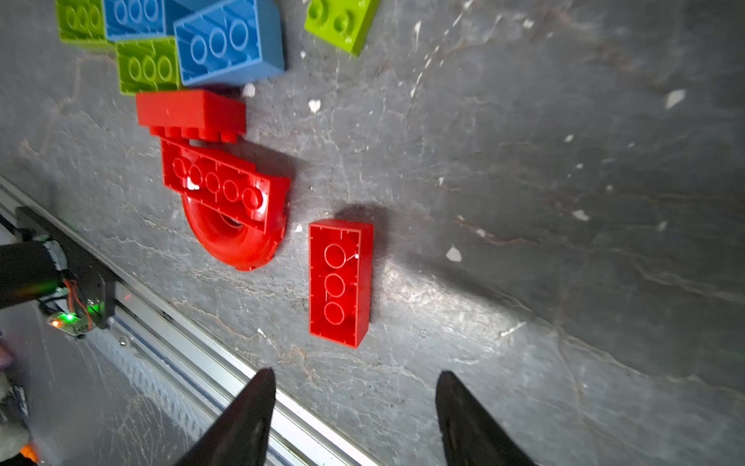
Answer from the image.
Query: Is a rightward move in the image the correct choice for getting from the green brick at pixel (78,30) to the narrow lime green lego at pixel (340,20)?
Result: yes
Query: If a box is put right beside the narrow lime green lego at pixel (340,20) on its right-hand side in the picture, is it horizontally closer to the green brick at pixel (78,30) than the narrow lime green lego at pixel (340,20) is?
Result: no
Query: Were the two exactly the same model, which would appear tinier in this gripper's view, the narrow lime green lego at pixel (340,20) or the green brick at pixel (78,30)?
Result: the green brick
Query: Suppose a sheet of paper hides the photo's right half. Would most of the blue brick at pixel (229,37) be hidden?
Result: no
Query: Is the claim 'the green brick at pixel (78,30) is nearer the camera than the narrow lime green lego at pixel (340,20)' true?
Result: no
